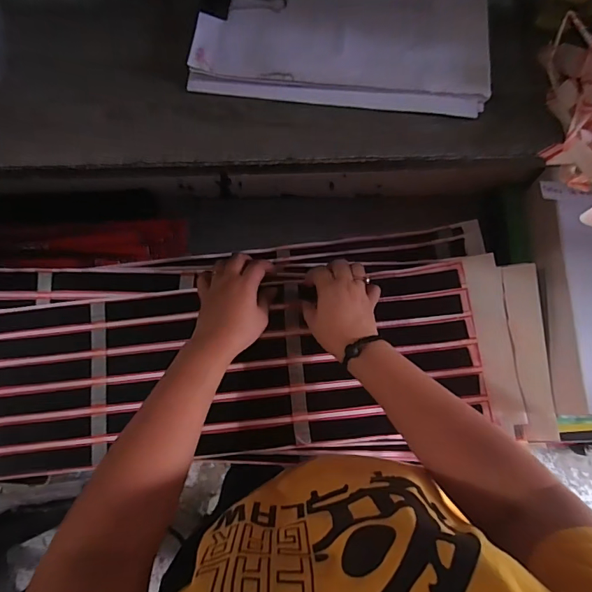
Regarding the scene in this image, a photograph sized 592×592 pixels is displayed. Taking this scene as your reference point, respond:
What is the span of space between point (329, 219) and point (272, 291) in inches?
7.16

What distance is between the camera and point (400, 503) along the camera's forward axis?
11.89 inches

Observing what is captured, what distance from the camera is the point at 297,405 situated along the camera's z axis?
0.52m

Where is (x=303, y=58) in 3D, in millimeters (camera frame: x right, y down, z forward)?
(6, -175, 322)

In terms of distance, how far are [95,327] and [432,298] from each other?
1.425 ft

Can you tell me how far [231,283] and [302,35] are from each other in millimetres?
262

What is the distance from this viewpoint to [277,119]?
0.32 meters

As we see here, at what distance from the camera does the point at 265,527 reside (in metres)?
0.34

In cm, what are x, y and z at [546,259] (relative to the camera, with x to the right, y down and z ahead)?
(30.4, -4.4, 51.6)

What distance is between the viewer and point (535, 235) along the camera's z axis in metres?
0.54

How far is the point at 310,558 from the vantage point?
0.919 ft

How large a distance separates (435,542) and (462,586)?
0.089ft

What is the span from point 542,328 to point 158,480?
17.86 inches

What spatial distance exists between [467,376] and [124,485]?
395 mm

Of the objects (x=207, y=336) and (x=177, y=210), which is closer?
(x=207, y=336)

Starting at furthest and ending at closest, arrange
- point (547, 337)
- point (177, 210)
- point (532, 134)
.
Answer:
point (177, 210), point (547, 337), point (532, 134)

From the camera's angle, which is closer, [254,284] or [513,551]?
[513,551]

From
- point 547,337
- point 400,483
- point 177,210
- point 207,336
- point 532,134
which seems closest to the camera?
point 532,134

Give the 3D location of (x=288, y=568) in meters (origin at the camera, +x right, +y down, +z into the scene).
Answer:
(-0.005, 0.172, 0.268)

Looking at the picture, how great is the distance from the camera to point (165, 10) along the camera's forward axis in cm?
34.5

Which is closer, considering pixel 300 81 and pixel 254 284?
pixel 300 81

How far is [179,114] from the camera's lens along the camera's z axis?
1.064ft

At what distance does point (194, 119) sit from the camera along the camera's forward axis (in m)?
0.32
